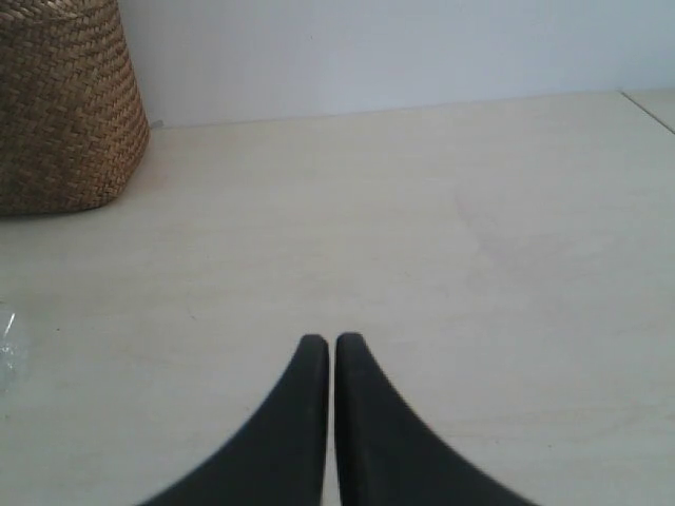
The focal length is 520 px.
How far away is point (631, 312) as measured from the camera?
357 millimetres

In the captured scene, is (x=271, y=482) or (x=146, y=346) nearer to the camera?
(x=271, y=482)

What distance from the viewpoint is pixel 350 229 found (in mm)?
465

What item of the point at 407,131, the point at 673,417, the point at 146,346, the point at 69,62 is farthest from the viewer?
the point at 407,131

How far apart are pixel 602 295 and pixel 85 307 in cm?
38.5

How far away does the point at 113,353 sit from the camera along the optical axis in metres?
0.363

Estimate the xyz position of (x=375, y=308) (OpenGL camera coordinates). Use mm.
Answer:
(29, -56, -379)

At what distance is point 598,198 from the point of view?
1.561ft

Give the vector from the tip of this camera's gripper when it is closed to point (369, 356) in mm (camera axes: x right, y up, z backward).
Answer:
(7, 8, 19)

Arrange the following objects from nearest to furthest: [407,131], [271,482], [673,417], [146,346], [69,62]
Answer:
[271,482] < [673,417] < [146,346] < [69,62] < [407,131]

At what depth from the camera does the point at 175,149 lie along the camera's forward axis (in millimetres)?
635

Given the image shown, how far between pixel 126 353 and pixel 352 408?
1.048ft

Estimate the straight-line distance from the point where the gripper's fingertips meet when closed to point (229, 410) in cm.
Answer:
22.0

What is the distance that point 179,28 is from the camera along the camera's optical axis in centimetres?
60.6

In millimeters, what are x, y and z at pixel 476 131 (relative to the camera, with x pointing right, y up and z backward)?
(164, 118, -612)

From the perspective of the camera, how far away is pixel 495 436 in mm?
289

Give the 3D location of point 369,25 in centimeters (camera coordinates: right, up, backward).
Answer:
(3.9, 24.1, -61.2)

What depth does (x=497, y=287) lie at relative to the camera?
0.388 m

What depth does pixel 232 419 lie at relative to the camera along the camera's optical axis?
12.25 inches

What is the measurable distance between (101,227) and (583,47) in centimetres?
58.6

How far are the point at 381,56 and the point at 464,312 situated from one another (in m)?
0.381

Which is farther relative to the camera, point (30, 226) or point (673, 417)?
point (30, 226)

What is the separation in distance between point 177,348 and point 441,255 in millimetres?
214

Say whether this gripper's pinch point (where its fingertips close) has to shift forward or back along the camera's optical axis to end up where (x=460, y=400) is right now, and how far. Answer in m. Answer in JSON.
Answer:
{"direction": "forward", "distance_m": 0.189}

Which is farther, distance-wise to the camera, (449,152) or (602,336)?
(449,152)

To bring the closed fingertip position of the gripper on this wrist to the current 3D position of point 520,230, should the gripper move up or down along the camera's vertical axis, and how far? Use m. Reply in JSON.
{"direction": "up", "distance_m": 0.033}

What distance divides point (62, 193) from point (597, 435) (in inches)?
18.86
